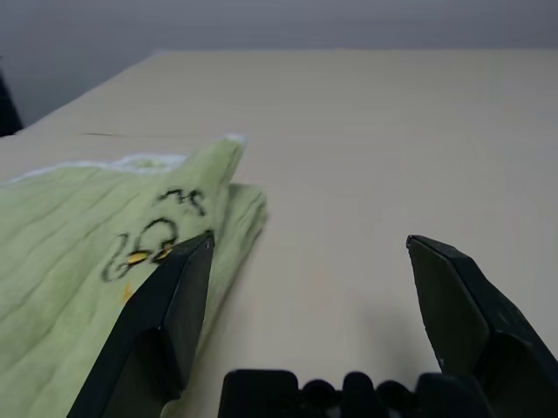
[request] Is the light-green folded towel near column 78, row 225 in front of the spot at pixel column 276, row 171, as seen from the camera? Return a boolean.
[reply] true
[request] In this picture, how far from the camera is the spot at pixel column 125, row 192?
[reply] 171mm
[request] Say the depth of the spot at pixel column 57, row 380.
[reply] 112mm
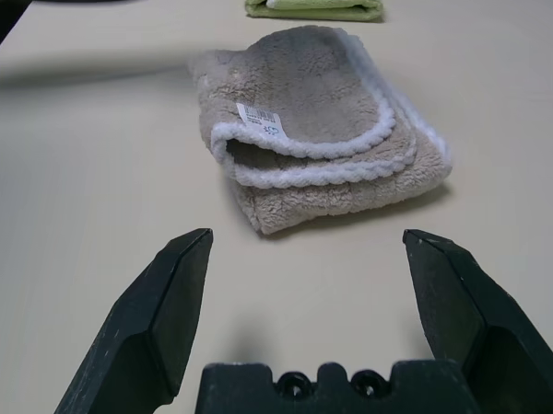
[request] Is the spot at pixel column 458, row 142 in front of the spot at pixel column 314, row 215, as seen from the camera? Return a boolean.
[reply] false
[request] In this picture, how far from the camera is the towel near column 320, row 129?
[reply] 206mm
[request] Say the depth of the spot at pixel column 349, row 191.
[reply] 196mm
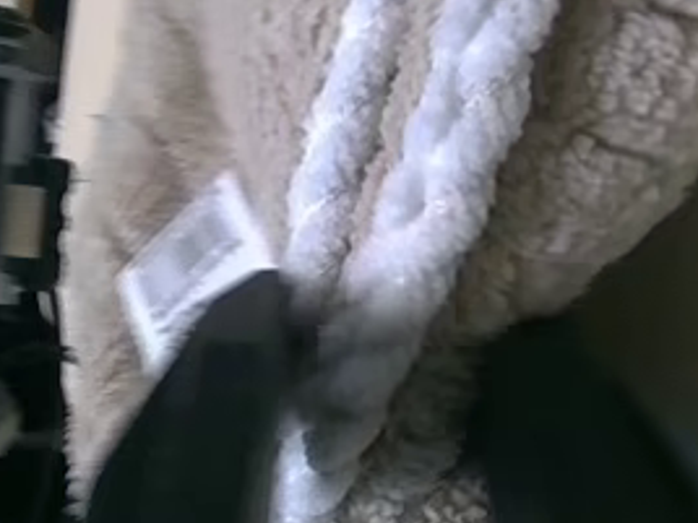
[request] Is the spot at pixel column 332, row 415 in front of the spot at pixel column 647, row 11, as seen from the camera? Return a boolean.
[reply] false
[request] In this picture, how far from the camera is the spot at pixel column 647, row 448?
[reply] 93mm
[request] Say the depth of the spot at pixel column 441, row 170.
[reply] 101mm
